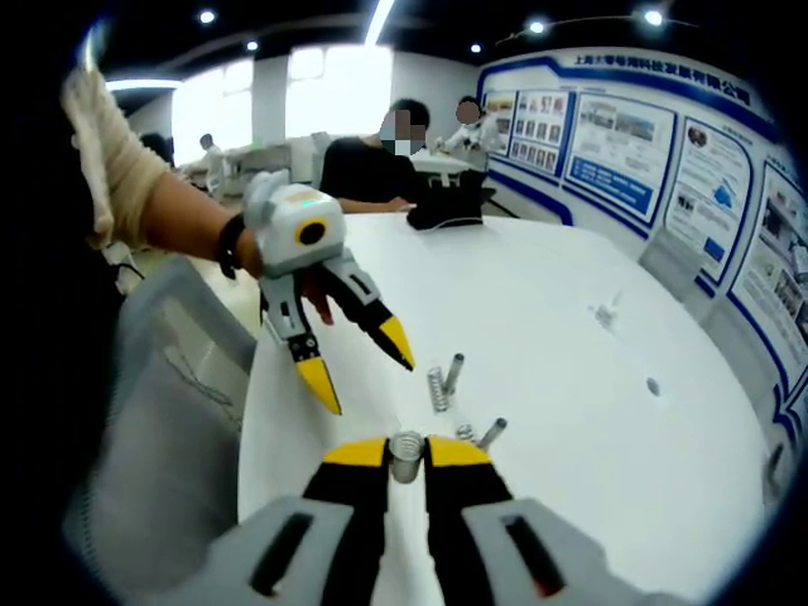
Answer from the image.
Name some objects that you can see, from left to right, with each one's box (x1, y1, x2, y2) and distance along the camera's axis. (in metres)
black wristband: [216, 213, 245, 279], 0.240 m
grey mesh chair: [311, 131, 332, 188], 1.747 m
black bag: [408, 170, 490, 231], 0.645 m
metal rod: [443, 354, 465, 395], 0.255 m
metal rod: [477, 418, 508, 451], 0.198 m
wall poster: [484, 91, 516, 155], 2.907 m
wall poster: [509, 91, 569, 175], 2.330 m

